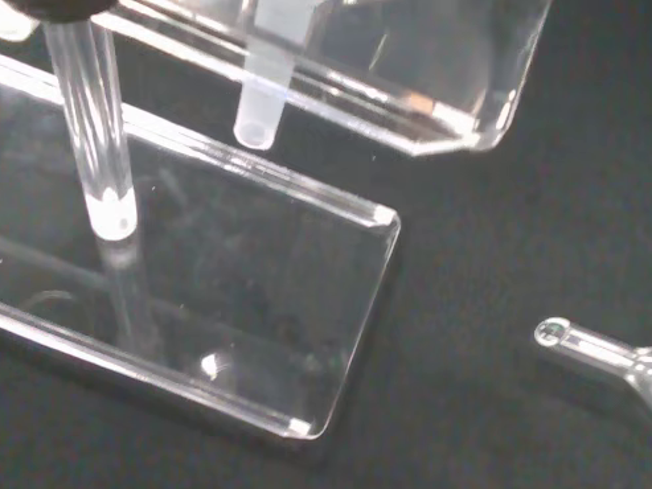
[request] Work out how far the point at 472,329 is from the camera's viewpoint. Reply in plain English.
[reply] Seen from the camera, the point at 472,329 lies at a depth of 30.8 centimetres.
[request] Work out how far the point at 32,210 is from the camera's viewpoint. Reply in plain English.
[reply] Seen from the camera, the point at 32,210 lies at a depth of 30.0 centimetres.
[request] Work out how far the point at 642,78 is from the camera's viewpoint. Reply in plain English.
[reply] Seen from the camera, the point at 642,78 lies at a depth of 37.6 centimetres.
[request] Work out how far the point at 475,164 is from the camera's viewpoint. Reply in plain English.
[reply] Seen from the camera, the point at 475,164 lies at a depth of 34.1 centimetres.
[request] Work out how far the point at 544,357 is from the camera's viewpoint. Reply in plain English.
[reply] Seen from the camera, the point at 544,357 lies at a depth of 30.8 centimetres.
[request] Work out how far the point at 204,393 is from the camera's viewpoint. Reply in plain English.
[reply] Seen from the camera, the point at 204,393 lies at a depth of 28.2 centimetres.
